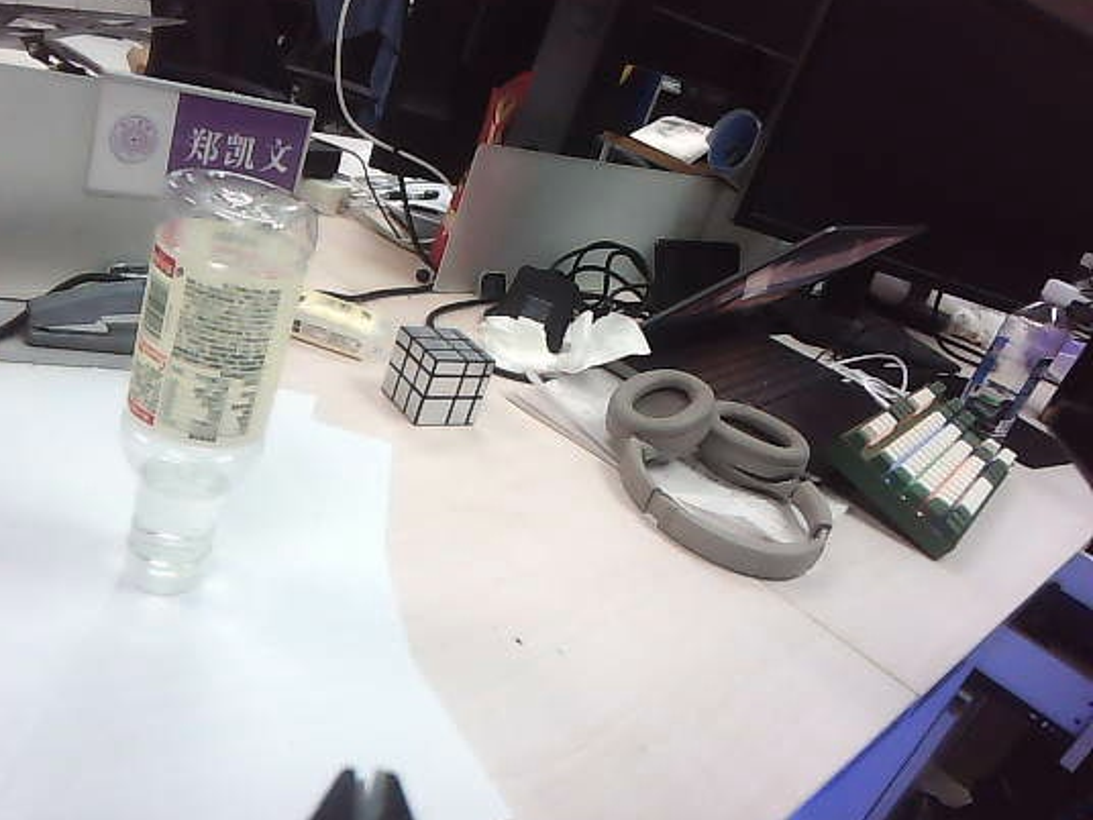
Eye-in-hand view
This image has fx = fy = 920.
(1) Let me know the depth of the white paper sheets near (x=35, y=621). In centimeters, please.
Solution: approximately 41.5 cm
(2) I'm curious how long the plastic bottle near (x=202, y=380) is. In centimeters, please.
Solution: approximately 20.3 cm
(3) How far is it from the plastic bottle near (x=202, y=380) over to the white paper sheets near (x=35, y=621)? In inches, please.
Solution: approximately 5.4 in
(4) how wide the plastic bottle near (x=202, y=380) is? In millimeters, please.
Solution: approximately 60 mm
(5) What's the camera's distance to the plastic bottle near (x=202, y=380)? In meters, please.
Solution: approximately 0.389 m
